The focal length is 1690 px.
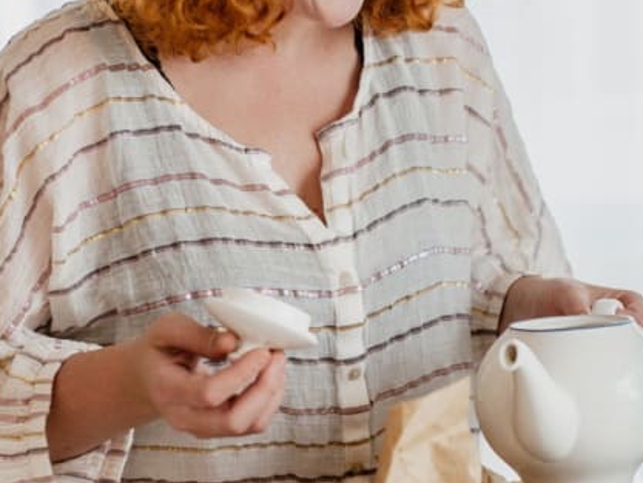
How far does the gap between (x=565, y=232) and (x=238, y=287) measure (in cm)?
277

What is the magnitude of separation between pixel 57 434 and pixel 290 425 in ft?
0.56

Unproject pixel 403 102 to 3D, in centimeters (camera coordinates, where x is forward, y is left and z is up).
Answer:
(133, -6, 11)

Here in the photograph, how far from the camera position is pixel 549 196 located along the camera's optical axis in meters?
3.80

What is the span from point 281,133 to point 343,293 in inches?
5.3

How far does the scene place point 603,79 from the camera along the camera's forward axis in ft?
12.2

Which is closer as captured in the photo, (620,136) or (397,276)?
(397,276)

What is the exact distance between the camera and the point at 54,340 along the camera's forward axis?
1177 mm

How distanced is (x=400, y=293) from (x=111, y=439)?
246mm

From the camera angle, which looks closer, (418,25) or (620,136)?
(418,25)

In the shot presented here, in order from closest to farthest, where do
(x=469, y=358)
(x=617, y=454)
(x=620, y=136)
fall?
(x=617, y=454), (x=469, y=358), (x=620, y=136)

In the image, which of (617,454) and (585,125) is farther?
(585,125)

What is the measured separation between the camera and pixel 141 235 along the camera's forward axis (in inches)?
48.1

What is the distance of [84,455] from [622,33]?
2711 mm

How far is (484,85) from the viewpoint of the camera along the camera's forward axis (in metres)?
1.42

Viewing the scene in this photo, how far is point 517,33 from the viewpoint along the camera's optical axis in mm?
3721

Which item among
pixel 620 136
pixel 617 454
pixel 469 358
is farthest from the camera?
pixel 620 136

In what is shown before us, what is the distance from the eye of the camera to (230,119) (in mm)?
1261

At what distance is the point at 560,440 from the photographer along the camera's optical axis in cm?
108

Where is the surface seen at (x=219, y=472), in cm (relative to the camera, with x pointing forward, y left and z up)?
(123, 7, -17)

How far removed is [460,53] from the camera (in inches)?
55.0

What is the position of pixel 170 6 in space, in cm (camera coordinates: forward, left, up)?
(124, 11, 17)

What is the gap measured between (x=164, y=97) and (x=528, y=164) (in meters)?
0.40
